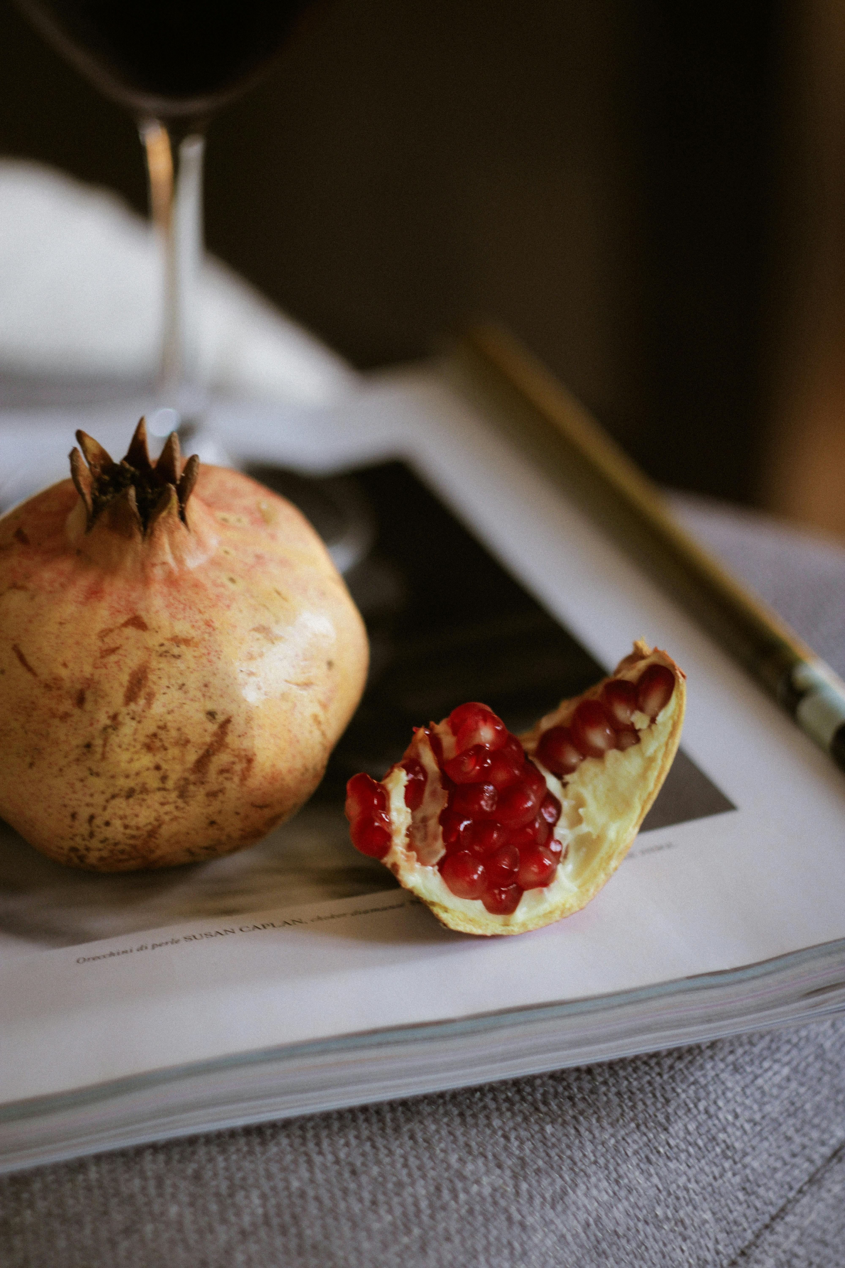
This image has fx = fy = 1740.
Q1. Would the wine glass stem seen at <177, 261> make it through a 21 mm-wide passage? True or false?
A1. true

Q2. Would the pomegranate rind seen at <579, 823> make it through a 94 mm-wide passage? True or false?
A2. true

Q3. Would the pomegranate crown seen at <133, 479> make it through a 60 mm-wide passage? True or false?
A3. true

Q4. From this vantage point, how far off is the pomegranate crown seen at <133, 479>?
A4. approximately 364 mm

